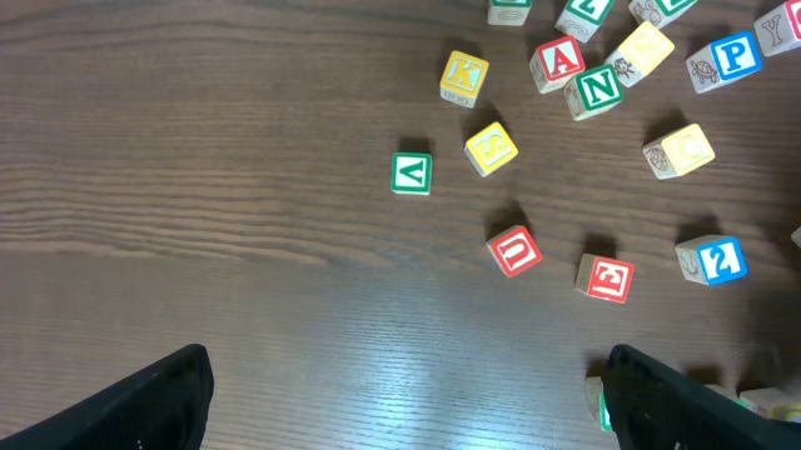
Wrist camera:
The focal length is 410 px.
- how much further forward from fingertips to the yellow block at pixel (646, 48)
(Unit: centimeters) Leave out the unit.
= 25.8
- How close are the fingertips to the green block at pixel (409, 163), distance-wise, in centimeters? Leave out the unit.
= 23.7
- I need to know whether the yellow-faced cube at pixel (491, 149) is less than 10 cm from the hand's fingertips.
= no
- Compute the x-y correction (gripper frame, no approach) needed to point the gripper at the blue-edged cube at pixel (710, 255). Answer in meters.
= right: 0.227, down: 0.079
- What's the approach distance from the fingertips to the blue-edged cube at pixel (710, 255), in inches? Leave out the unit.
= 7.4
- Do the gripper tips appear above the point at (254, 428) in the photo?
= yes
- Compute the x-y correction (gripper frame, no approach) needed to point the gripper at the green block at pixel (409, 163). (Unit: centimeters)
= right: 0.5, down: 2.4
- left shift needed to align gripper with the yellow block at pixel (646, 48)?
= no
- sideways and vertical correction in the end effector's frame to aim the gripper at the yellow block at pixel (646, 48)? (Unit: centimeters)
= right: 18.1, up: 5.9
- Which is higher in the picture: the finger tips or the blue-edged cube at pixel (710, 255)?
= the blue-edged cube at pixel (710, 255)
